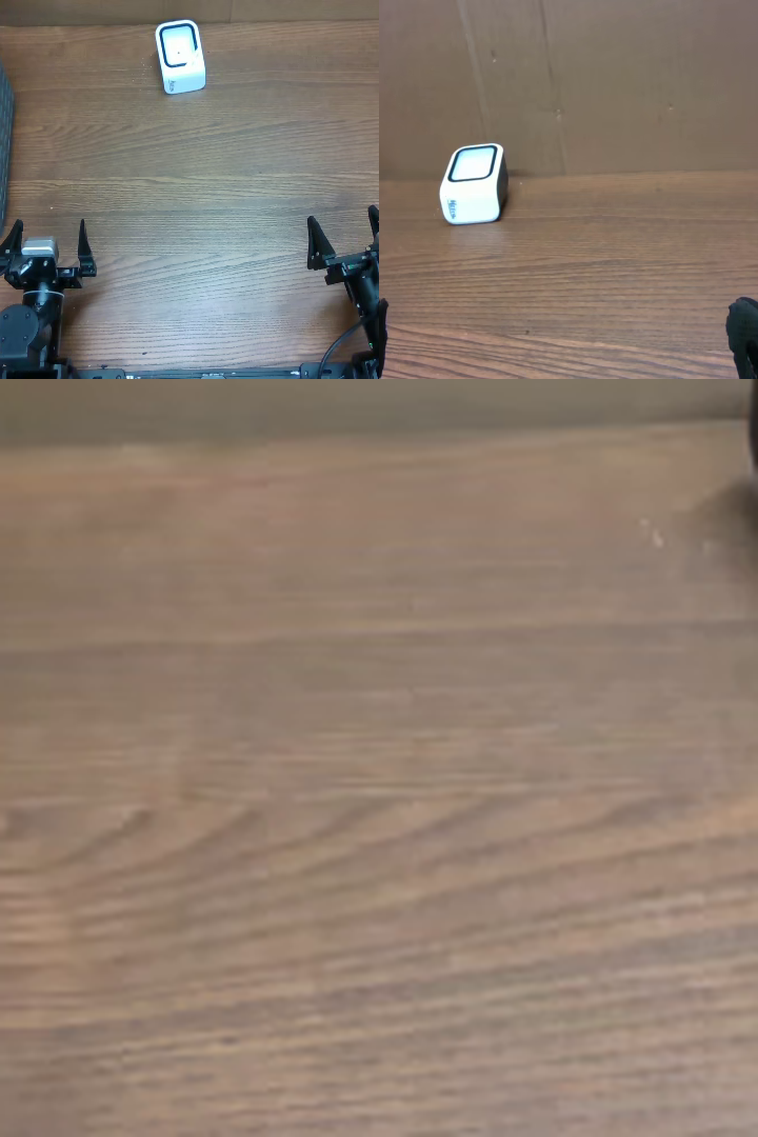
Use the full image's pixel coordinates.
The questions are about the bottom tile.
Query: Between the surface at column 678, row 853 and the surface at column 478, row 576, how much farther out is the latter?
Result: 12.4cm
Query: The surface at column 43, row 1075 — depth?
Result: 32.6cm
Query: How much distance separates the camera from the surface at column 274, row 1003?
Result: 34.4cm
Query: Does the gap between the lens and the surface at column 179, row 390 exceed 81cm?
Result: no
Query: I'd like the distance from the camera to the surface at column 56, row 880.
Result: 38.0cm
